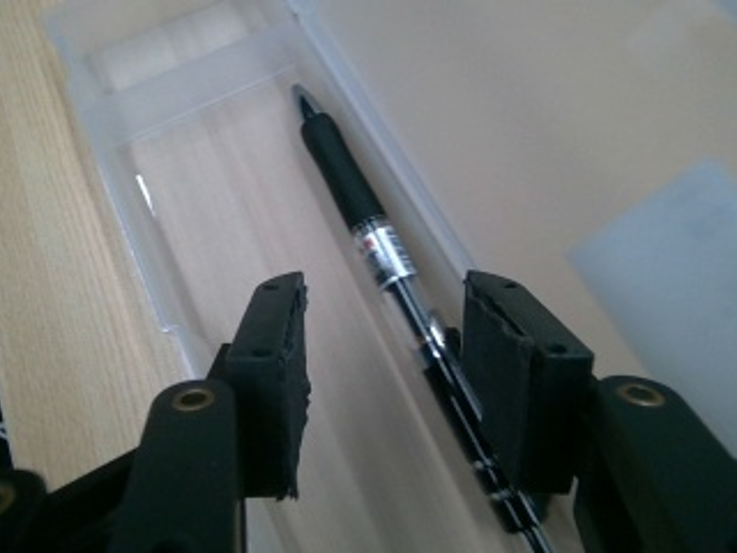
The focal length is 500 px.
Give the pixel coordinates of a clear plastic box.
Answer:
(201, 70)

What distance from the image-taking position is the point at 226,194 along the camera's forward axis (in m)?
0.152

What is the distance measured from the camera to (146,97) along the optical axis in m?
0.161

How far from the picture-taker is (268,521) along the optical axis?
0.406 ft

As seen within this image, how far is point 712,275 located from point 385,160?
0.326 ft

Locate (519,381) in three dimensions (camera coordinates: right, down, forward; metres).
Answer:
(0.022, 0.016, 0.076)

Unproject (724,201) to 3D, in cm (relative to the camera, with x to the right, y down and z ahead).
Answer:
(10.5, -2.2, 15.4)

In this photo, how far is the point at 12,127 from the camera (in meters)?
0.160

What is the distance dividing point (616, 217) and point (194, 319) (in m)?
0.127

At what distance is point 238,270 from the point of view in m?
0.145

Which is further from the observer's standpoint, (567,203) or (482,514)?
(567,203)

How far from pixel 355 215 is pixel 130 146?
0.080 m

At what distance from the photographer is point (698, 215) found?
0.499 feet

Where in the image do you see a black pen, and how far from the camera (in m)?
[355, 197], 0.140 m

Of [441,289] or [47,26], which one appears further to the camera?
[47,26]

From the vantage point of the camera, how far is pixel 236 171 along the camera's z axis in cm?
15.5

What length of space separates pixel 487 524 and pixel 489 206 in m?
0.087

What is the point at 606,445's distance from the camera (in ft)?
0.215

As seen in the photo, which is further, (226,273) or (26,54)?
(26,54)
